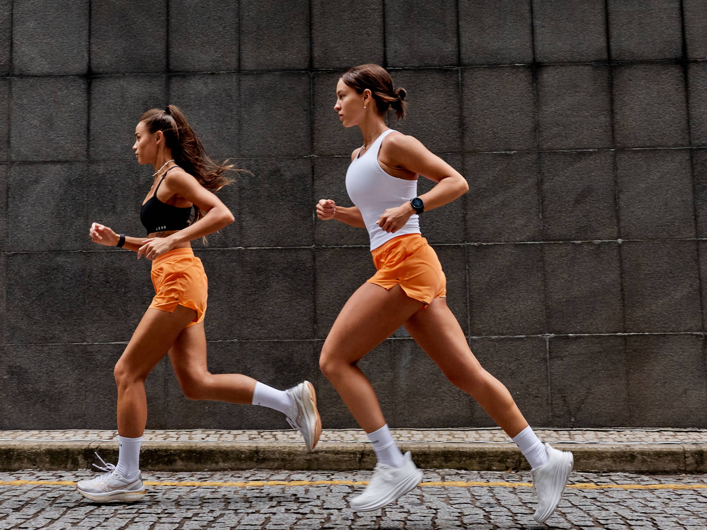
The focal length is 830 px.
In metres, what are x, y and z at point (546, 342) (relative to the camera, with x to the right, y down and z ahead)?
(1.59, 0.64, 7.01)

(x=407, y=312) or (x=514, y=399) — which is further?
(x=514, y=399)

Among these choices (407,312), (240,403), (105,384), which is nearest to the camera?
(407,312)

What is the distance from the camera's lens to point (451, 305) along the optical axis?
275 inches

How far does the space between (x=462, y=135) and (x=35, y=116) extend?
3.74 meters

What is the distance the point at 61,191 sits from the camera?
22.9 feet

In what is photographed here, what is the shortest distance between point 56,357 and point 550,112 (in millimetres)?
4708

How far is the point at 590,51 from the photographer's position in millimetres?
7396

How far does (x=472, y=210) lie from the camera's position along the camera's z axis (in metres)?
7.13

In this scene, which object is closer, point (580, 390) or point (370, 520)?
point (370, 520)

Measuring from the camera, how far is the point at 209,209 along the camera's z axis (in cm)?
427

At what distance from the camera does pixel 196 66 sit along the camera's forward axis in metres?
7.24

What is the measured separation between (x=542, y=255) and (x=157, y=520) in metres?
4.34

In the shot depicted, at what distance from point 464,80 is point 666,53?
1.75m

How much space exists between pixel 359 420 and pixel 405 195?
1.07m

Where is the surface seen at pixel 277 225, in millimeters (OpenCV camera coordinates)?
(-654, -340, 7027)

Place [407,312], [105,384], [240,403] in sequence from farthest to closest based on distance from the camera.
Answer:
[105,384]
[240,403]
[407,312]

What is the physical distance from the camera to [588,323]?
7052mm

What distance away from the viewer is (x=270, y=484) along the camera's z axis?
16.1 feet

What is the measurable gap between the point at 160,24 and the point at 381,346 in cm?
345

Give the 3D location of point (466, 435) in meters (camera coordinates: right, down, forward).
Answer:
(0.85, 1.29, 6.34)

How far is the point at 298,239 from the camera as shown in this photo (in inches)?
276

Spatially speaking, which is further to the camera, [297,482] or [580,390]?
[580,390]
